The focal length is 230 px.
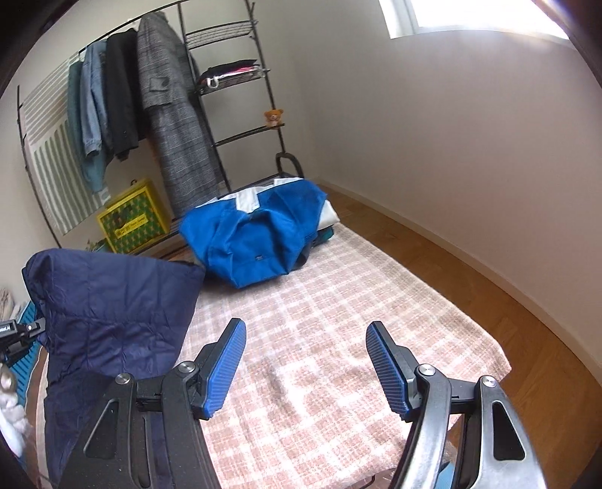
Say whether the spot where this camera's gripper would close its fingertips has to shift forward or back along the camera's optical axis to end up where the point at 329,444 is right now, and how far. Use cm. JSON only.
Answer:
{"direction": "forward", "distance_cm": 7.5}

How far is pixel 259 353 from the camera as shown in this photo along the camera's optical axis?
32.6 cm

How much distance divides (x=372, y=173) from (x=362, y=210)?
22.5cm

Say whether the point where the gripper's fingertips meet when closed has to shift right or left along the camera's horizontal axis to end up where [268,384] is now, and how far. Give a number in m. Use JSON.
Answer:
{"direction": "left", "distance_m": 0.046}

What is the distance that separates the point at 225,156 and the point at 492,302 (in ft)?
5.139

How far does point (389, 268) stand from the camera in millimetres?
426

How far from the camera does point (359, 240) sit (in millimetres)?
512

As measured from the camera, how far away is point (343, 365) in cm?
28.7

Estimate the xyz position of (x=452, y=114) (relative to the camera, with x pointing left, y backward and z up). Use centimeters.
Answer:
(-50.9, -53.9, 49.3)

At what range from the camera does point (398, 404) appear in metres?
0.065

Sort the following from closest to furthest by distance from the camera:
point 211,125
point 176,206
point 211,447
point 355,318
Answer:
1. point 211,447
2. point 355,318
3. point 176,206
4. point 211,125

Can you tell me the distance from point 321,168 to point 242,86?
0.806 meters

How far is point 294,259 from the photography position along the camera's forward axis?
16.93 inches

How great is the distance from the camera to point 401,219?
1.061 m

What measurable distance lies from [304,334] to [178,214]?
82.2 centimetres

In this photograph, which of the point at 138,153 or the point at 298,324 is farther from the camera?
the point at 138,153

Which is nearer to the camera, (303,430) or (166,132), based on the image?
(303,430)

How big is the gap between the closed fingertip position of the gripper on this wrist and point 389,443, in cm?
20.8

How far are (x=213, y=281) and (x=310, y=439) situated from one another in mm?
377

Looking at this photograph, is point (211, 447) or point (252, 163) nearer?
point (211, 447)

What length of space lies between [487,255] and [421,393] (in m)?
0.881

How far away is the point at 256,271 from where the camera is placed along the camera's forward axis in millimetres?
426

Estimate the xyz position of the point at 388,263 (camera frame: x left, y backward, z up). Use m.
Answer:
(-0.171, -0.436, -0.005)

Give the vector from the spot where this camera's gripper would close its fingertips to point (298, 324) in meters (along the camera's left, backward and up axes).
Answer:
(0.006, -0.231, -0.065)

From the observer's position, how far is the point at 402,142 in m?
0.832

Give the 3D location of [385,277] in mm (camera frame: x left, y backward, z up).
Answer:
(-155, -409, -30)

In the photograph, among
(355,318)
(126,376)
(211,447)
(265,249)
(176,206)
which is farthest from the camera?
(176,206)
